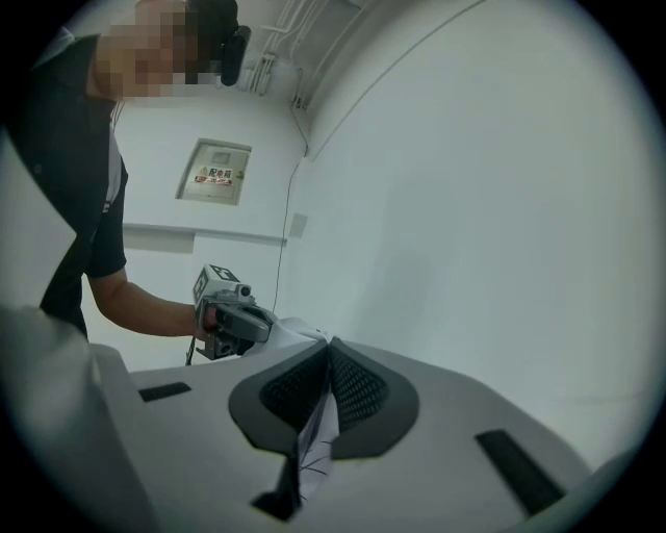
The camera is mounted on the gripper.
* **nearer the camera, the wall sign at 213,174 or the spot at pixel 373,279:** spot at pixel 373,279
* **d(the wall sign at 213,174, the spot at pixel 242,329) (inches):** 51.5
* **camera-to-spot at pixel 261,165 distance (inches):** 42.4
* **front-most of the spot at pixel 350,296, the spot at pixel 242,329:** spot at pixel 242,329
* **the spot at pixel 284,196 depth value (inches):** 45.1
* **nearest to cam (the spot at pixel 307,206|the spot at pixel 341,225):** spot at pixel 341,225
